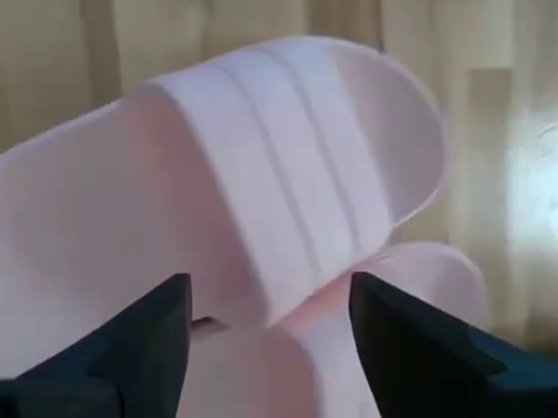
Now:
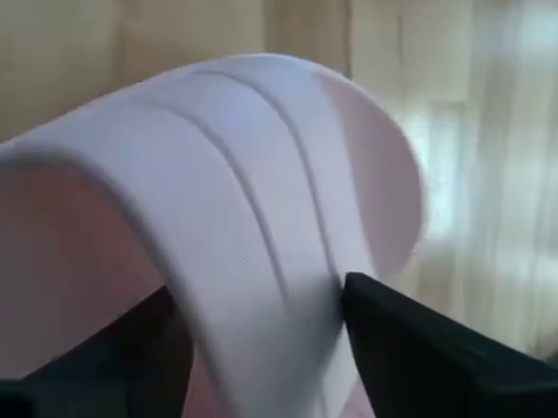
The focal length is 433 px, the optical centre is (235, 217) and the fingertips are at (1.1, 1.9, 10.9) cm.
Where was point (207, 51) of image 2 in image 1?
[262, 34]
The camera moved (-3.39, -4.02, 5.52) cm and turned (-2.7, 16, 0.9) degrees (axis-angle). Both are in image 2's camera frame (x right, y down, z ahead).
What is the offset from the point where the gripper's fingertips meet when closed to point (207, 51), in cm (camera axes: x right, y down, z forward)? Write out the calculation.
Match in image 1: (262, 34)
Lens distortion: small
Without the rotation = (262, 34) rotated by (2.7, -16, -0.9) degrees = (136, 5)
Disparity in x = 136 - 207 = -71 px
Pixels from centre = 136 - 235 = -99 px
Depth = (focal length · move right - pixels from centre · move ahead) / disparity = (433 · (-3.39) - (-99) · 5.52) / (-71) = (-1467.87 - (-546.48)) / (-71) = -921.39 / (-71) = 13.0 cm
Right of the camera = (x - centre x) · depth / focal length = (207 - 235) · 13.0 / 433 = -0.8 cm
Down from the camera = (y - centre y) · depth / focal length = (51 - 217) · 13.0 / 433 = -5.0 cm
Offset = (right, down, depth) - fingertips = (-0.8, -5.0, 13.0) - (1.1, 1.9, 10.9) = (-1.9, -6.9, 2.1) cm
Between the fingers? no
